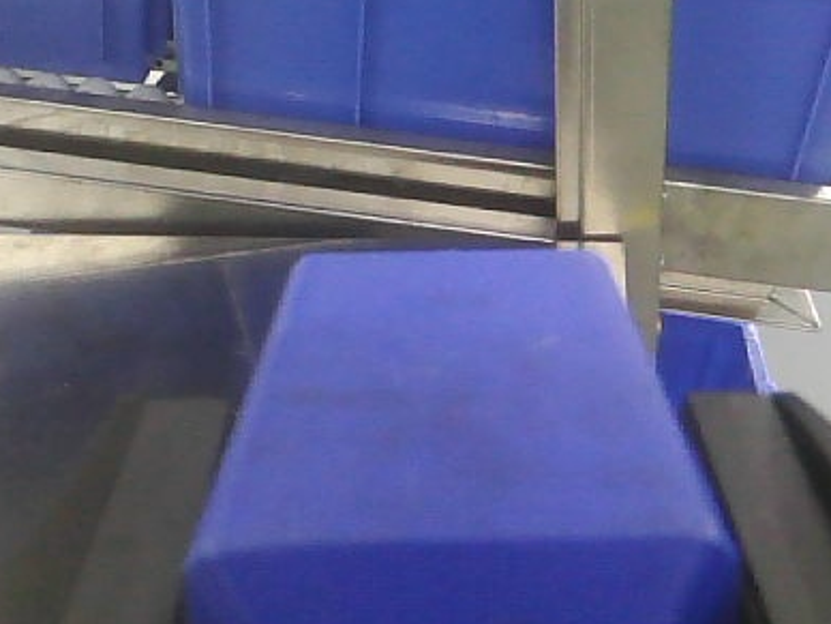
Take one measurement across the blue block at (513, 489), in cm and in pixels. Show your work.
Actual span ≈ 3.9 cm
Edge pixels: (215, 489), (709, 489)
Span in the image = 709 − 215 = 494 px
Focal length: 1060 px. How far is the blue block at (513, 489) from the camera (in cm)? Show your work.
Distance = focal length × actual span / span in the image = 1060 × 3.9 / 494 = 8.4 cm
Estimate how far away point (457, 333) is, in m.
0.105
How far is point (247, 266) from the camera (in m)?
0.632
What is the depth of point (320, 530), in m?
0.079
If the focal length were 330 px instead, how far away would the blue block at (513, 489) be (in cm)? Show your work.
Distance = focal length × actual span / span in the image = 330 × 3.9 / 494 = 2.6 cm
